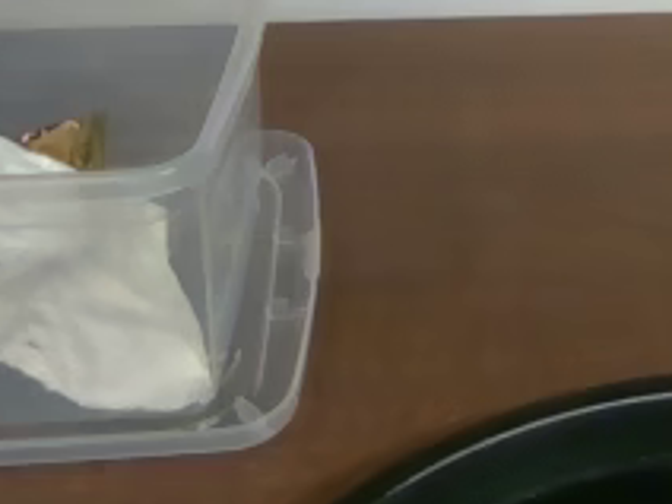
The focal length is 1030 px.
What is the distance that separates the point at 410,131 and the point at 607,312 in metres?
0.160

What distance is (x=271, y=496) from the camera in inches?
12.86

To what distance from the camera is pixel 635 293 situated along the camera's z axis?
0.392 metres

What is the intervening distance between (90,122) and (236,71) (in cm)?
13.5

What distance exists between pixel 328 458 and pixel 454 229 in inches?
5.23

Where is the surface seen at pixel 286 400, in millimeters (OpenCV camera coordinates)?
(-15, 49, 350)

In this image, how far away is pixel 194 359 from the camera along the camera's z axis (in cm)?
35.6

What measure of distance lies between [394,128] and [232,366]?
0.185 metres

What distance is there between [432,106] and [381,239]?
0.120 meters

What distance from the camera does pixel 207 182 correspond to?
0.945 feet

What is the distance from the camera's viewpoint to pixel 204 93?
1.497 feet

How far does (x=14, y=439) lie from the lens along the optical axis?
13.70 inches

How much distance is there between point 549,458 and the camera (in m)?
0.317

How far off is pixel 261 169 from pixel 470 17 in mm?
216

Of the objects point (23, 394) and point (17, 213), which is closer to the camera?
point (17, 213)

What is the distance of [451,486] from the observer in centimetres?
30.6

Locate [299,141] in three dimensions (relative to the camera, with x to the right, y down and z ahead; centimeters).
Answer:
(-1.6, -5.3, 48.7)

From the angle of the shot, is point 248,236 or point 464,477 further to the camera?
point 248,236

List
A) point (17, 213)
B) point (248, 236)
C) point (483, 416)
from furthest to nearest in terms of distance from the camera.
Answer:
point (248, 236) → point (483, 416) → point (17, 213)

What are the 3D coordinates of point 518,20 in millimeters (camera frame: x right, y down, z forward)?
(111, -140, 607)

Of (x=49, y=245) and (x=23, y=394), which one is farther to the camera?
(x=23, y=394)

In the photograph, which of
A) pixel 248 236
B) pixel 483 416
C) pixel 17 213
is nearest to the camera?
pixel 17 213

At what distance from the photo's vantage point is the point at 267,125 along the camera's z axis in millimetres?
519
